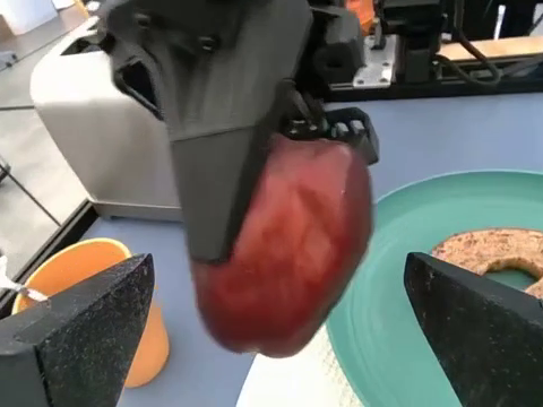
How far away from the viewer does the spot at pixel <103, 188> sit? Approximately 15.8 in.
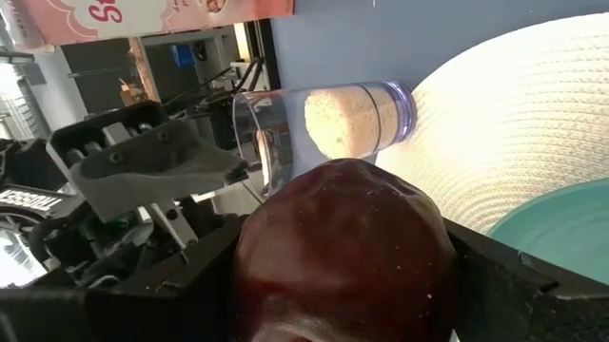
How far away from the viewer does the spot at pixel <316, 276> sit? Approximately 2.5 in.
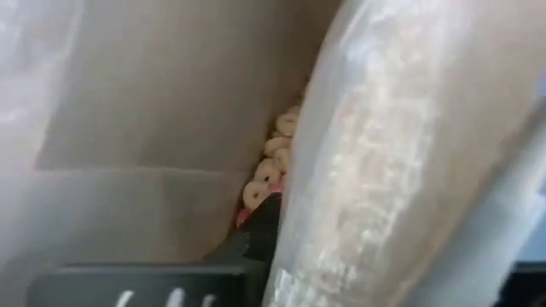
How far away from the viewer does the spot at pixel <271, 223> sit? Approximately 3.0 in.
